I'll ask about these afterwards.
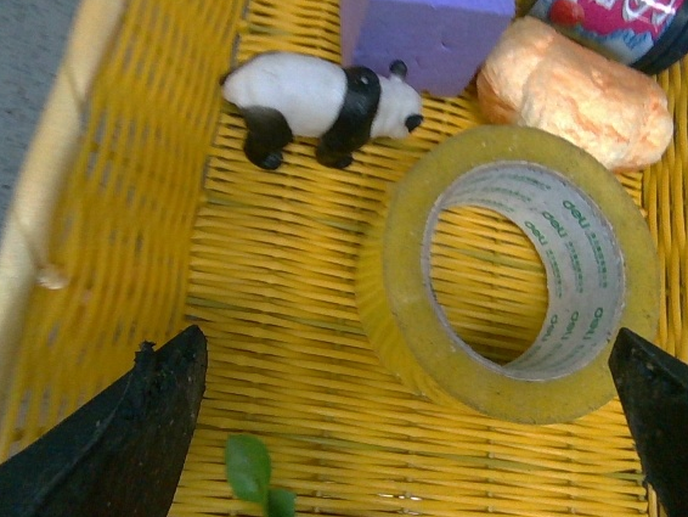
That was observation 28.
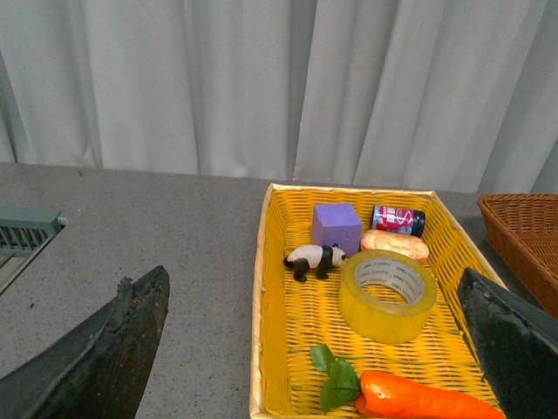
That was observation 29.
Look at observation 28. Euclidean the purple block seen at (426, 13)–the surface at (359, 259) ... 98 millimetres
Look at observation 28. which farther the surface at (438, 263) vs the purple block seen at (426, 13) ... the surface at (438, 263)
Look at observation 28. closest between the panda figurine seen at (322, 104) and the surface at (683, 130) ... the panda figurine seen at (322, 104)
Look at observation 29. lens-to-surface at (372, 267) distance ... 462 millimetres
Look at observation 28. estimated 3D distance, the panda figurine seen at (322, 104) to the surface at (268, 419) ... 123 millimetres
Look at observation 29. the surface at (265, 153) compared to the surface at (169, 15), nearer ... the surface at (169, 15)
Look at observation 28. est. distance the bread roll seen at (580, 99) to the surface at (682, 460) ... 156 millimetres
